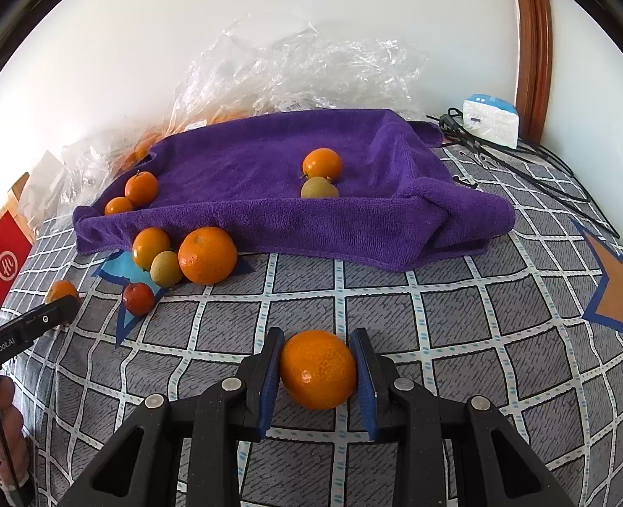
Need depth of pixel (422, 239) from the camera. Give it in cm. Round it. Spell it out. thirteen centimetres
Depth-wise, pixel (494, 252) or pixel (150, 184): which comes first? pixel (494, 252)
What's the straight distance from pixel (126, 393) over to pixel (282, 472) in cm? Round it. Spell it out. ten centimetres
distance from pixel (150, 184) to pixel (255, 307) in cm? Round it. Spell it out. twenty centimetres
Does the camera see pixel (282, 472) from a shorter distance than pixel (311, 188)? yes
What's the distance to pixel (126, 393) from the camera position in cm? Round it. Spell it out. eleven centimetres
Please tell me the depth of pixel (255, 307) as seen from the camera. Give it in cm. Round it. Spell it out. fifteen centimetres
